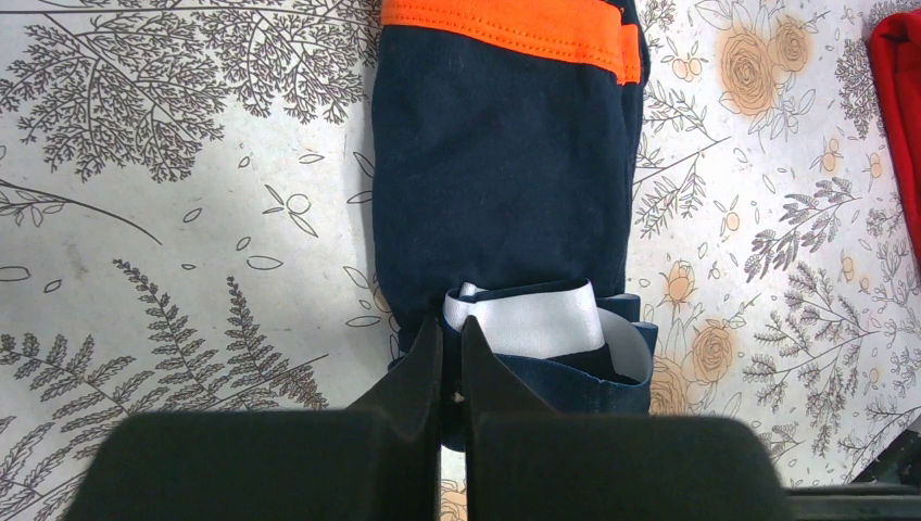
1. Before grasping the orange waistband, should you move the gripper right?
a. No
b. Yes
b
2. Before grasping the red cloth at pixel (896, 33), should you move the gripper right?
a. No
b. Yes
b
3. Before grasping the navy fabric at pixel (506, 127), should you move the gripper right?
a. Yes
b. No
a
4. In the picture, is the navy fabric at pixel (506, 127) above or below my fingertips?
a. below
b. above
b
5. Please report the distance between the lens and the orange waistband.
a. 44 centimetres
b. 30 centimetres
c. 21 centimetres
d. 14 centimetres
d
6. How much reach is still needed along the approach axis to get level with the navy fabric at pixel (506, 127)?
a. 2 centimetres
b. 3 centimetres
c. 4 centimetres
c
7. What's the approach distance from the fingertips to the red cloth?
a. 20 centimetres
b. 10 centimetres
a
